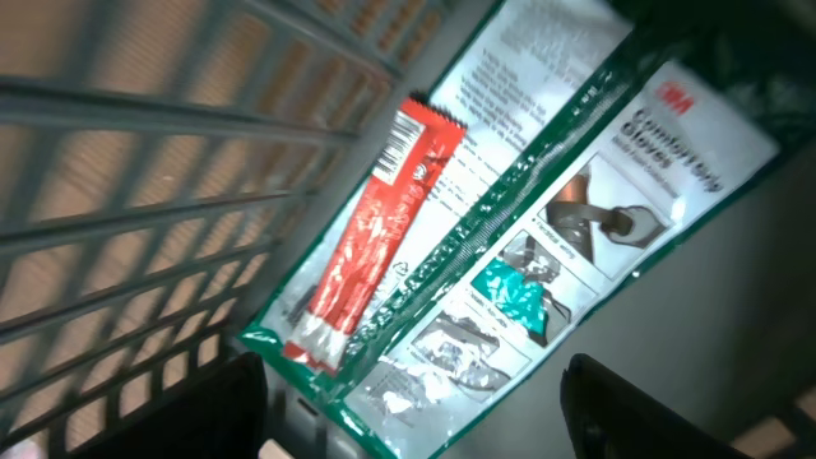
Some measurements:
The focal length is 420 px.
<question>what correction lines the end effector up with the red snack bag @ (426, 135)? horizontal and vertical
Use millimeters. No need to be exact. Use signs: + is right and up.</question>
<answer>+8, +26</answer>
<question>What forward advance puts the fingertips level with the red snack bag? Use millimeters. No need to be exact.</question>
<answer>123</answer>
